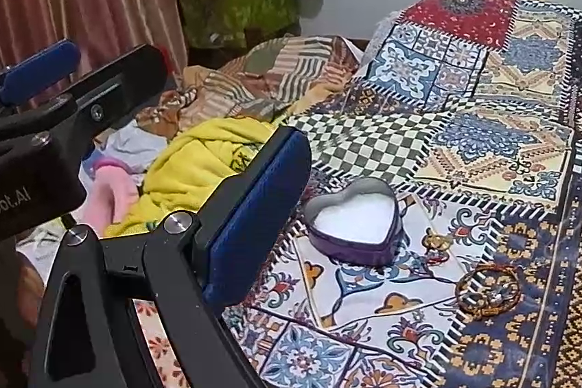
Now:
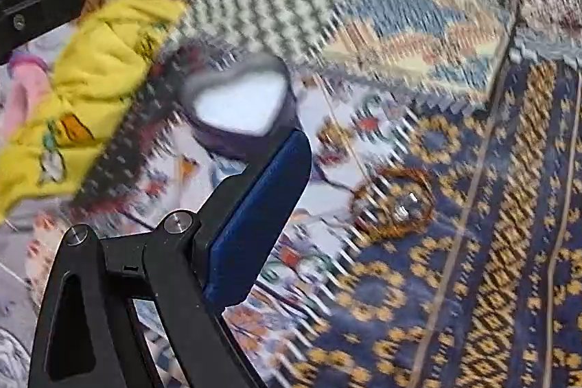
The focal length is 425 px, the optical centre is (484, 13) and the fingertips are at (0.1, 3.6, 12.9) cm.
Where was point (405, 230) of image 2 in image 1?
[500, 309]
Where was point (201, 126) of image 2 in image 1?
[322, 238]
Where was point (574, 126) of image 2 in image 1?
out of view
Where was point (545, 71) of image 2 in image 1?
out of view
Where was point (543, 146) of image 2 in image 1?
out of view
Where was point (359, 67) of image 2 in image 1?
[451, 187]
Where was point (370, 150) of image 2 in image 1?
[467, 251]
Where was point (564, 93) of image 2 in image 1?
out of view
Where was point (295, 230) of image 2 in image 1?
[412, 314]
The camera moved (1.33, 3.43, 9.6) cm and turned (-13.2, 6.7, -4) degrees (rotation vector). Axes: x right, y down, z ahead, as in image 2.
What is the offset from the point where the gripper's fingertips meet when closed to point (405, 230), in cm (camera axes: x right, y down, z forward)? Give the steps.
Same point in image 1: (500, 309)
Lens distortion: too large to triangulate
Estimated depth ≈ 25.6 cm
Right of the camera ≈ -5.3 cm
Down from the camera ≈ 14.6 cm
From the fingertips = (right, down, depth) − fingertips = (-5.3, 14.6, 25.6) − (0.1, 3.6, 12.9) = (-5.4, 11.0, 12.7) cm
Would closing now pinch that exact spot? no
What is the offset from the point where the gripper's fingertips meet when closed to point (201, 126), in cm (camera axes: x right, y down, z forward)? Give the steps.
Same point in image 1: (322, 238)
Lens distortion: too large to triangulate
Estimated depth ≈ 26.9 cm
Right of the camera ≈ -22.1 cm
Down from the camera ≈ 8.8 cm
From the fingertips = (right, down, depth) − fingertips = (-22.1, 8.8, 26.9) − (0.1, 3.6, 12.9) = (-22.2, 5.2, 14.0) cm
Would closing now pinch that exact spot? no
